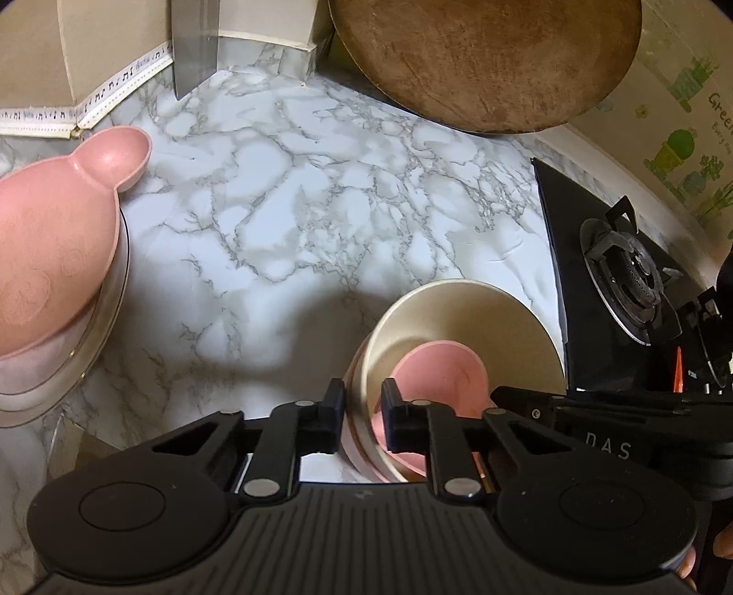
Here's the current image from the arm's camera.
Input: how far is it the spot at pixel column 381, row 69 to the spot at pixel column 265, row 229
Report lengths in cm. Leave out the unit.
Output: 26.4
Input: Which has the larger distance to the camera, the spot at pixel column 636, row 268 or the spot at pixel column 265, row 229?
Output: spot at pixel column 636, row 268
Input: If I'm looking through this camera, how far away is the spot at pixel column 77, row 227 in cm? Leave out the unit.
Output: 18.2
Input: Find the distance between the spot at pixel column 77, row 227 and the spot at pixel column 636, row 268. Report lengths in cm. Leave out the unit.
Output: 60.4
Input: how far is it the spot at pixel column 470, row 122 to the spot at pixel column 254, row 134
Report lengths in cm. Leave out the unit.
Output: 28.4
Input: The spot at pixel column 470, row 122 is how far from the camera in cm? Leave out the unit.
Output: 40.3
